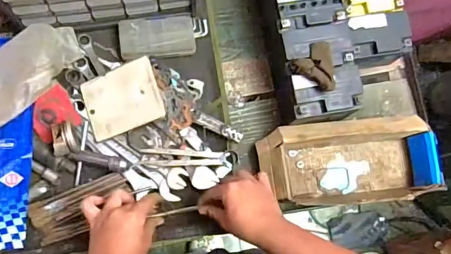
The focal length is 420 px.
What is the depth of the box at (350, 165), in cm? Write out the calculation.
Edge pixels: (259, 169), (438, 155)
Real size ≈ 30.1 cm
Apparent size = √((438 − 259)² + (169 − 155)²) = 180 px
Distance from the camera = focal length × real size / apparent size = 420 × 30.1 / 180 = 70.2 cm
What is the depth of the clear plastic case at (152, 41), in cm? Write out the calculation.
Edge pixels: (118, 41), (194, 34)
Real size ≈ 13.2 cm
Apparent size = √((194 − 118)² + (41 − 34)²) = 76 px
Distance from the camera = focal length × real size / apparent size = 420 × 13.2 / 76 = 72.9 cm
